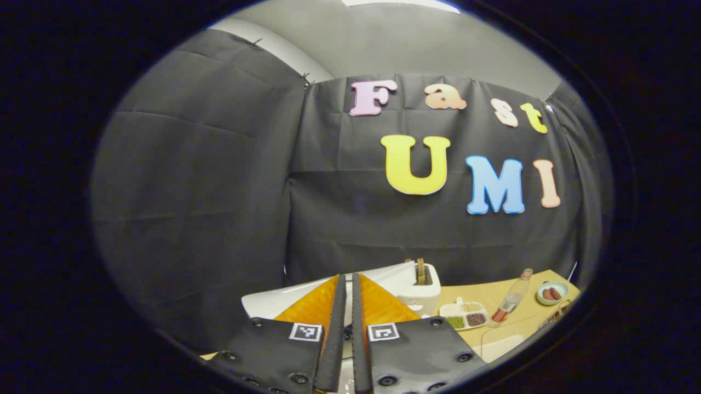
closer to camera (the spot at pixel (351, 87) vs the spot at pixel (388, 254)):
The spot at pixel (388, 254)
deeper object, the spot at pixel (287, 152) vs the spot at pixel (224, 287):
The spot at pixel (287, 152)
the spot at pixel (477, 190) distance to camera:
68 cm
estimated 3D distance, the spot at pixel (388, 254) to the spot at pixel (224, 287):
83 cm
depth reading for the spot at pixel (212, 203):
57 cm
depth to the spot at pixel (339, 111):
97 cm
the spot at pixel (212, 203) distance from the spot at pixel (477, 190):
120 cm
